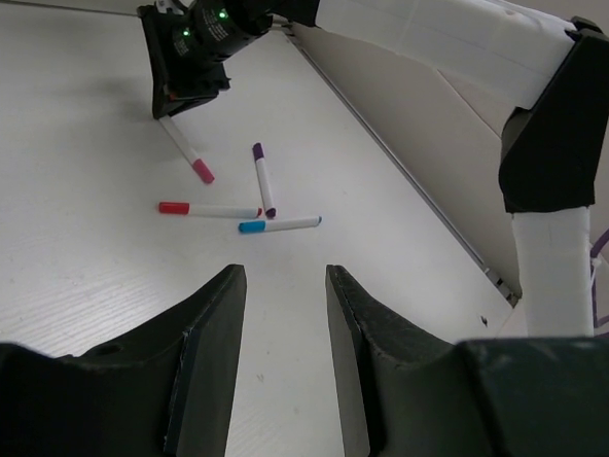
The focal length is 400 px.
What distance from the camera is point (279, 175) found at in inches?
22.15

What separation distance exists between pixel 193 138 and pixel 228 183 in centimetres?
7.8

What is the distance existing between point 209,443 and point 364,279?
45.2 centimetres

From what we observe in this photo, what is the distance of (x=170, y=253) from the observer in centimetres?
40.5

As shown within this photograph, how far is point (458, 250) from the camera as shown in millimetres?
699

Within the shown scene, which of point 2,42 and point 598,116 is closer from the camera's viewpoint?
point 598,116

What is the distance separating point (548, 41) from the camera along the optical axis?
0.272m

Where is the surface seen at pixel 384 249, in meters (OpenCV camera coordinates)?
(0.116, 0.031, 0.590)

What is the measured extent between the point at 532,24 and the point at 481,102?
0.449 metres

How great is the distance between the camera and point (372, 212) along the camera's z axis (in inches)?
24.79

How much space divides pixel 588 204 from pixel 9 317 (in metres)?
0.452

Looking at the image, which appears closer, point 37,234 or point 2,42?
point 37,234

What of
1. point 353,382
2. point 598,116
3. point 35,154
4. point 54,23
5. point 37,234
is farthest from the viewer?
point 54,23

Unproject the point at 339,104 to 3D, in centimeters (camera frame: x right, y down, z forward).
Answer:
(6.9, -24.1, 78.3)

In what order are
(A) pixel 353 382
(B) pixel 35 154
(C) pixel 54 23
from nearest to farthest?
(A) pixel 353 382 → (B) pixel 35 154 → (C) pixel 54 23

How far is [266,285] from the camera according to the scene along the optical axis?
445mm

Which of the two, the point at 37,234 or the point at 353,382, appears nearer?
the point at 353,382

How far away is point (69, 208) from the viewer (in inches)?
14.85

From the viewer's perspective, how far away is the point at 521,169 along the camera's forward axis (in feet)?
1.012

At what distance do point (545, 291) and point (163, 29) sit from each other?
1.473 feet

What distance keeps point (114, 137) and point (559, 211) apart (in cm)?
44.9

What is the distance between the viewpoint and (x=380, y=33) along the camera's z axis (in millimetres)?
310

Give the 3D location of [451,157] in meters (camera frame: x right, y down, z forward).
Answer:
(0.273, -0.132, 0.752)
